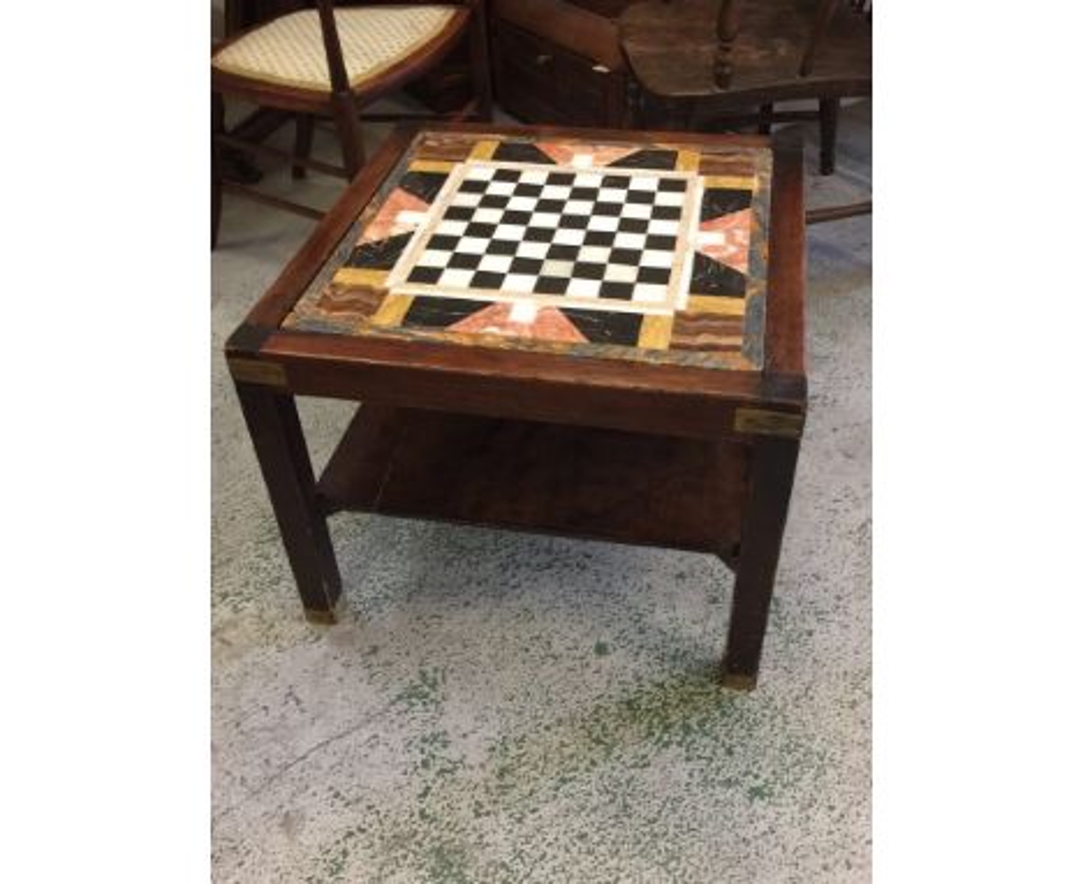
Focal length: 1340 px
Looking at this photo, what's the depth of the pink marble triangle at (519, 329)?
1: 2.04m 2: 1.37m 3: 0.92m 4: 3.04m
2: 1.37m
How long is the inlaid chess board at its longest point?
1: 0.48m 2: 0.98m 3: 2.01m
1: 0.48m
Which one's longer overall, the wooden table frame or the pink marble triangle at (519, 329)?
1: the pink marble triangle 2: the wooden table frame
2: the wooden table frame
